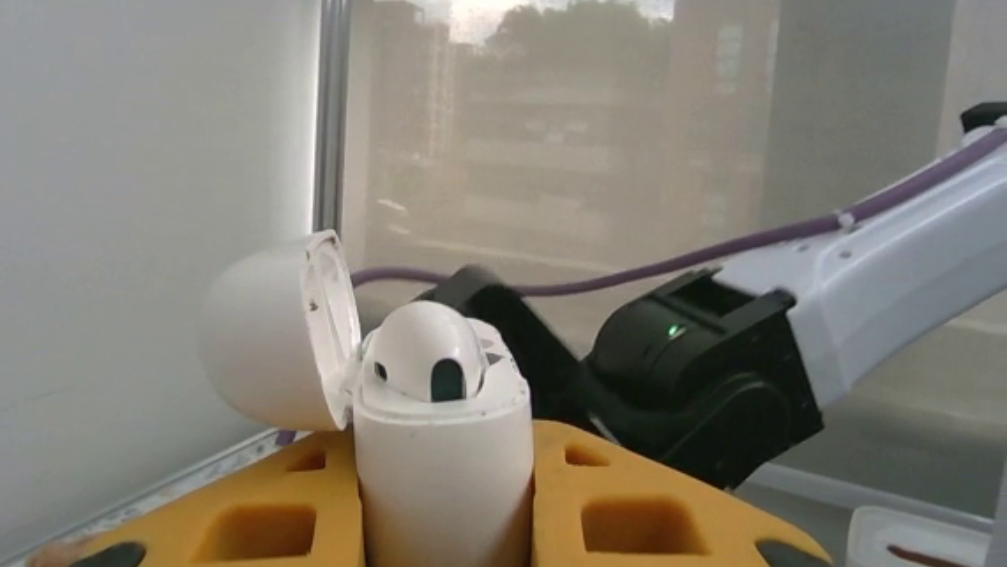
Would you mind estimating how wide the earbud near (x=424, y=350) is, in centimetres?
1.3
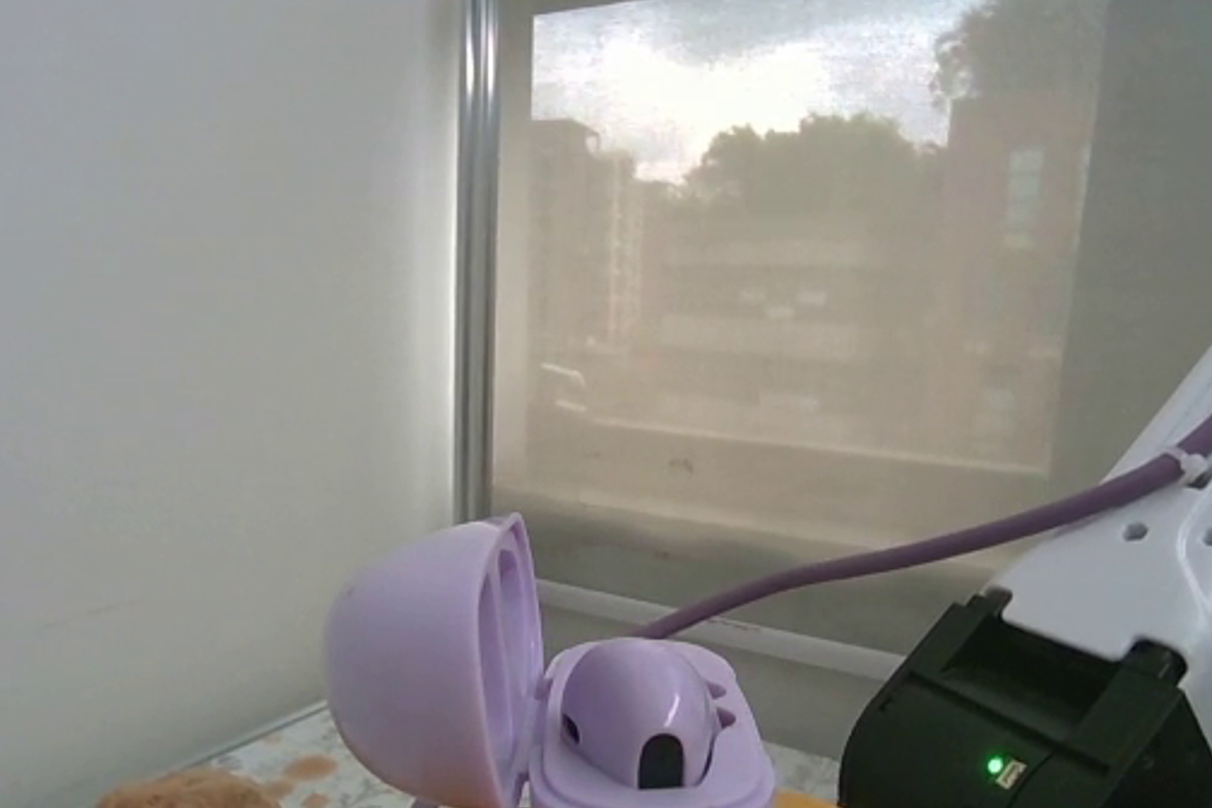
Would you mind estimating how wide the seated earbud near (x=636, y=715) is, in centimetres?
1.3
